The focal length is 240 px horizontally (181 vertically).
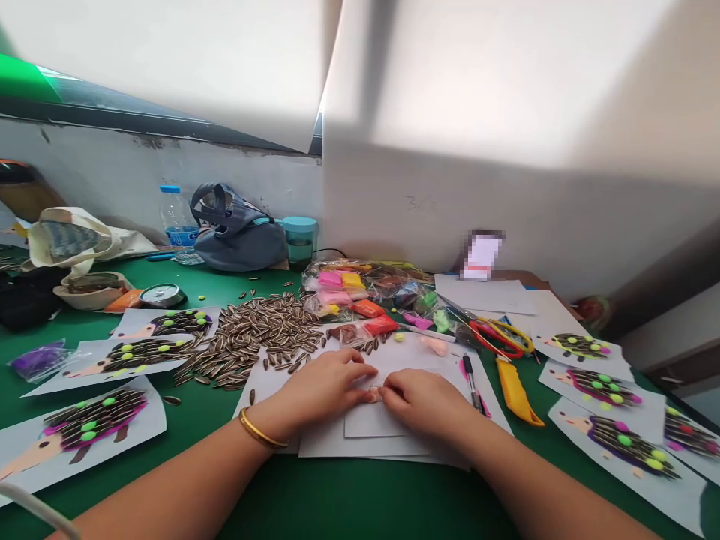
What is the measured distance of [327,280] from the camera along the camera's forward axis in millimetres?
494

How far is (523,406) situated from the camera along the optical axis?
1.046 feet

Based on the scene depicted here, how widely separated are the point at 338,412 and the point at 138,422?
0.768ft

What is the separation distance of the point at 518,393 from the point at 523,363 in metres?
0.10

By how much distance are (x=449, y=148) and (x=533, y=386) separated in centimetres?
57.5

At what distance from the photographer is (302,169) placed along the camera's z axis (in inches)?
20.22

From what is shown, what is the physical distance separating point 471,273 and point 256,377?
0.56m

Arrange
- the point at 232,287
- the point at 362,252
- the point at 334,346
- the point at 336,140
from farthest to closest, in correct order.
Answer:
the point at 362,252, the point at 232,287, the point at 336,140, the point at 334,346

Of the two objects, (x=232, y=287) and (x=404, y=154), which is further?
(x=232, y=287)

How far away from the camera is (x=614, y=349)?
417 mm

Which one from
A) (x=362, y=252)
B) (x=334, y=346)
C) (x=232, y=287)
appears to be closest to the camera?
(x=334, y=346)

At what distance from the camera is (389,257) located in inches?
26.10

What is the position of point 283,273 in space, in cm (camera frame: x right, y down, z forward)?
(-19.4, 1.2, 61.7)

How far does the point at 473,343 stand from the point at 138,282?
2.317ft

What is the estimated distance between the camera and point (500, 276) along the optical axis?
0.63 metres

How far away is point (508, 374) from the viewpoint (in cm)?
37.2

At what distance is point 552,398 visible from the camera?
35.7 centimetres

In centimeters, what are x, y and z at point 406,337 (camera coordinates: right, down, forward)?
(8.7, 16.8, 44.0)

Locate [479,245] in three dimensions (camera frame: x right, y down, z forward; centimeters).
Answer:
(30.5, -8.2, 60.4)

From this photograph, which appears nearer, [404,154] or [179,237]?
[404,154]

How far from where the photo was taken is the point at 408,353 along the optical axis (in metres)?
0.41

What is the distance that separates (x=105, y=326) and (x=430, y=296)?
0.59 m

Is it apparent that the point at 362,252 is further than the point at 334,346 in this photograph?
Yes
